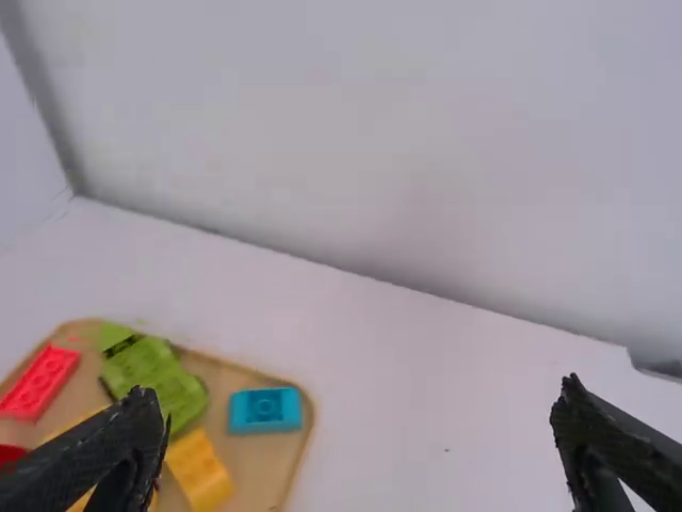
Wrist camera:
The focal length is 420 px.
**Question:** In this wrist-camera shot, is the yellow block seen at (199, 469) to the right or the left of the red block seen at (42, 382)?
**Answer:** right

**Question:** In terms of horizontal position, does the gripper sit left of the blue block seen at (264, 409)?
**Answer:** no

**Question:** Would a 60 mm advance along the gripper axis move the fingertips beyond the level of the yellow block seen at (199, 469)?
**Answer:** no

**Question:** Down or up: in the picture, where is the red block seen at (42, 382) compared with the yellow block seen at (199, 469)?
**Answer:** up

